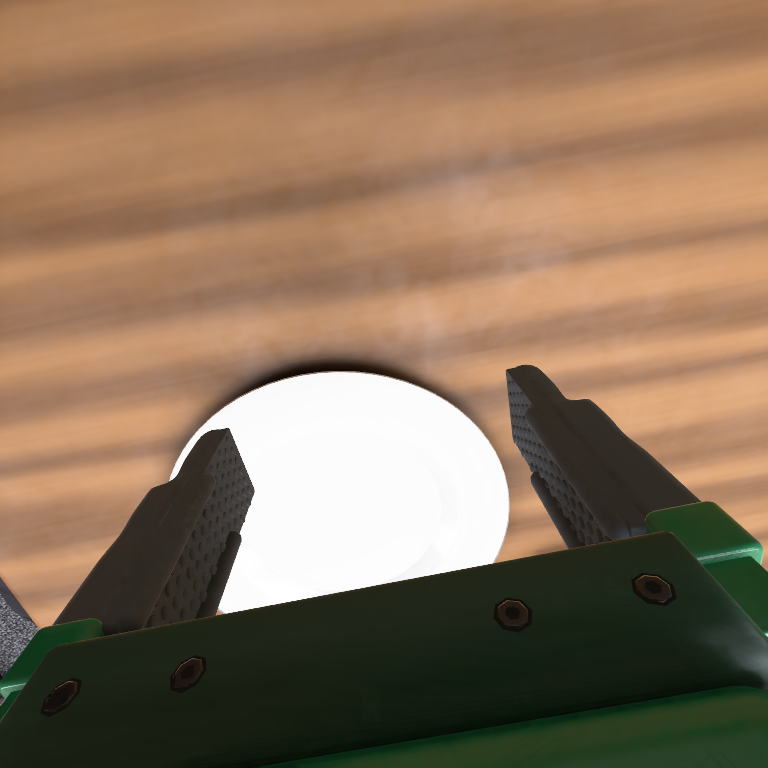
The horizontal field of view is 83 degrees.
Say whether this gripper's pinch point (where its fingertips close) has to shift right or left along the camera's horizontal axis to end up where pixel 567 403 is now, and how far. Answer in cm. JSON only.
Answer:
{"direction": "right", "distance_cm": 5.2}

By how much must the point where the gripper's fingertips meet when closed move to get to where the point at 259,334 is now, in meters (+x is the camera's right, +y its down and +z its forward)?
(-0.079, -0.050, 0.135)

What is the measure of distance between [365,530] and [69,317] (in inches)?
10.09

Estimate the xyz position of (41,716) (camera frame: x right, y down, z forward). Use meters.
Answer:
(-0.044, 0.043, 0.056)

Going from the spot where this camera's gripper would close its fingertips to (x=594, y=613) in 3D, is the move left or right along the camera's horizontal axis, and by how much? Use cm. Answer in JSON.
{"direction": "right", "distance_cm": 2.9}

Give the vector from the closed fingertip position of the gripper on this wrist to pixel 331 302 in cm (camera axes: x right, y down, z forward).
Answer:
(-3.1, -7.0, 13.0)

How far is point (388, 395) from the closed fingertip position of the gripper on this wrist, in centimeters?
14.1

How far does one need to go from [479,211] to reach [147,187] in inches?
7.68

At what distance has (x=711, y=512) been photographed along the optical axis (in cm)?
7.3

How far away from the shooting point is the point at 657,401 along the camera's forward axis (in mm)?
330

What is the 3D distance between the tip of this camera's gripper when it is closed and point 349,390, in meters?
0.139

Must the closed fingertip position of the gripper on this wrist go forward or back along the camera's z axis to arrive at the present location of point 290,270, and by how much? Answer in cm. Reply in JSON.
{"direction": "forward", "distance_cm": 12.1}

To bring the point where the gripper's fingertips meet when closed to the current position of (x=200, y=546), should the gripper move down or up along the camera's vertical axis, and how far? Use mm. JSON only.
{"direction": "down", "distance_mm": 26}

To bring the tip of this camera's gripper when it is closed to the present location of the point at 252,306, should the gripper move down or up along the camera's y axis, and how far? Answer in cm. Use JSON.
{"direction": "up", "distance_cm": 6.7}

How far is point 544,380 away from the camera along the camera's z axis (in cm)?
13.0

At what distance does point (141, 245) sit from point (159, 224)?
0.017 meters

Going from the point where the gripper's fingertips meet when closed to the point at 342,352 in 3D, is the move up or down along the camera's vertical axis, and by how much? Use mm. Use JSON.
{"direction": "up", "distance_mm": 39}

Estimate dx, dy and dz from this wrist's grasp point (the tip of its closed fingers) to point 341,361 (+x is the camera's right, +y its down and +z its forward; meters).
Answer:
(-0.026, -0.033, 0.147)

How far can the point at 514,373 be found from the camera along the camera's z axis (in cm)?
14.0

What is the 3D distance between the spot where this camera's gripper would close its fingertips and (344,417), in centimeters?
14.9
